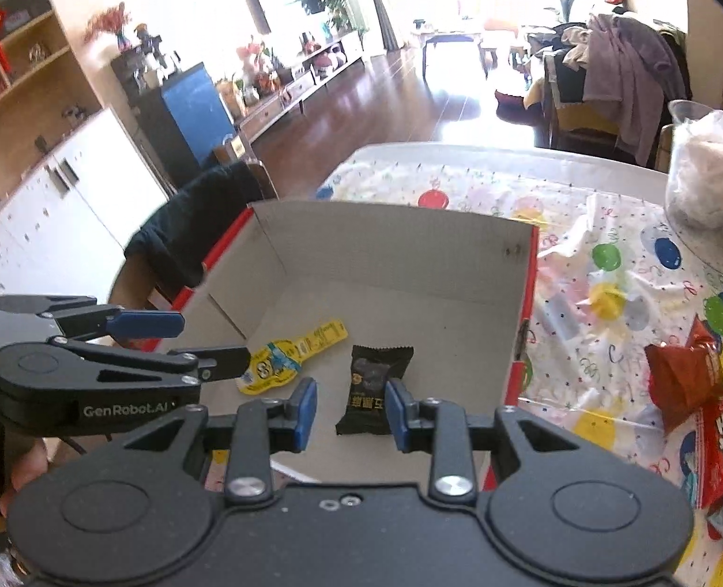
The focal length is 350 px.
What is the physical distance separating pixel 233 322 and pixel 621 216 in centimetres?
48.8

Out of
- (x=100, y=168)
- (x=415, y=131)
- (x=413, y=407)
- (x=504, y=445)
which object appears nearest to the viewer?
(x=504, y=445)

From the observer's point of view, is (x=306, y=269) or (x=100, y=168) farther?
(x=100, y=168)

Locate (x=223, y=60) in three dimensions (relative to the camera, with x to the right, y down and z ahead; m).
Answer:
(-1.077, -1.867, 2.179)

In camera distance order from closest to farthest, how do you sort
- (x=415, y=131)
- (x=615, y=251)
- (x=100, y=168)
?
(x=615, y=251) < (x=100, y=168) < (x=415, y=131)

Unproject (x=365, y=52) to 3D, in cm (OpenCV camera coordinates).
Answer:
(6.3, -297.9, 358.8)

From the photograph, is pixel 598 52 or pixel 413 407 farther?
pixel 598 52

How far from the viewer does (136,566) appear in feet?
0.098

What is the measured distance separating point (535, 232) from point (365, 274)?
7.21 inches

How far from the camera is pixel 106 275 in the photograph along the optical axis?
1481 millimetres

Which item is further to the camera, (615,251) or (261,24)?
(261,24)

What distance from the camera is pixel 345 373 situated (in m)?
0.317

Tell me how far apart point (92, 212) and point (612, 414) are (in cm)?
201.2

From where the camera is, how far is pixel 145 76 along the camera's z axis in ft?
4.876

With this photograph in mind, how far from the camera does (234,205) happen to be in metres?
0.640

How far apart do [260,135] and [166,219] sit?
237.5 centimetres

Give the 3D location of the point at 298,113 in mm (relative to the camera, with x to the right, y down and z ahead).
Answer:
(-558, -1637, 2861)

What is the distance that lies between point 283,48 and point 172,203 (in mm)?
3072

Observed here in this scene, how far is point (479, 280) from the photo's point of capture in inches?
11.99

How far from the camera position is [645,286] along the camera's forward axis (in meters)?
0.289

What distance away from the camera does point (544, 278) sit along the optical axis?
0.331 meters

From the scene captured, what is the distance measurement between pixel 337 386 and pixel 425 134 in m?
2.188

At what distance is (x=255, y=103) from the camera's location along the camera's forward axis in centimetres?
231.5
